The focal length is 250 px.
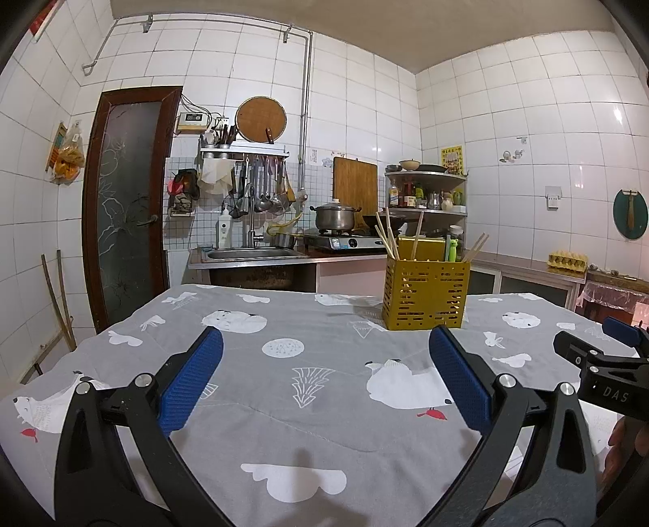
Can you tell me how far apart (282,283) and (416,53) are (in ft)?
8.344

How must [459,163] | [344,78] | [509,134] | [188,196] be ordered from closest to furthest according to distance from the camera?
[188,196]
[509,134]
[344,78]
[459,163]

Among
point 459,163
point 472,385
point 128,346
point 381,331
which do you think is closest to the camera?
point 472,385

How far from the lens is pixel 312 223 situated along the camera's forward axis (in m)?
1.830

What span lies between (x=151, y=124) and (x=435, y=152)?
247.5 cm

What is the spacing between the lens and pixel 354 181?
1955mm

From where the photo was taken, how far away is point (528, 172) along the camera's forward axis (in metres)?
1.375

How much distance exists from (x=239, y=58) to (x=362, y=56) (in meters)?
1.225

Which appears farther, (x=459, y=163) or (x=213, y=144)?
(x=459, y=163)

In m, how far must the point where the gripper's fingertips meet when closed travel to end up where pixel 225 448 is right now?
0.155

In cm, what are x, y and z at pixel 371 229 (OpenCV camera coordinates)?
(33.3, -20.4, 175.9)

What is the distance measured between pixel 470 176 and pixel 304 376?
2.247m

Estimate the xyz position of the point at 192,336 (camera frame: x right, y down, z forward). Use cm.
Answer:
(-21.0, 12.4, 34.6)

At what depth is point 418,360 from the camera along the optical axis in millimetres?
320

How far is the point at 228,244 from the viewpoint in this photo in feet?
4.991

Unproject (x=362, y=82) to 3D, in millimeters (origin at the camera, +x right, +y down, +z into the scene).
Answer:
(347, -1625, 1894)

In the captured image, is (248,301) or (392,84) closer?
(248,301)

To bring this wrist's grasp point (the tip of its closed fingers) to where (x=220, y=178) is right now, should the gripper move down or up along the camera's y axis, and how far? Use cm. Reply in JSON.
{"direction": "up", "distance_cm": 50.5}

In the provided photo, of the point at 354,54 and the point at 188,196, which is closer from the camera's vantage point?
the point at 188,196

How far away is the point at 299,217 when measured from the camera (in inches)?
69.10

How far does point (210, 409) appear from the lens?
0.658 ft

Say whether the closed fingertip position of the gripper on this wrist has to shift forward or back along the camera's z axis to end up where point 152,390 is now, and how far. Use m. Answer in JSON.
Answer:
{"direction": "back", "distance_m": 0.072}

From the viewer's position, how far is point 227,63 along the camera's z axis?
52.22 inches

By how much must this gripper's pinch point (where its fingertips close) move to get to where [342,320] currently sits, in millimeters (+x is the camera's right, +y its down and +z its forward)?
(34, 83, 334)

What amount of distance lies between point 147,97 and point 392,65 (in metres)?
2.362

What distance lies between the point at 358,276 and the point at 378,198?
0.961m

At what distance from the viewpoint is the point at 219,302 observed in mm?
505
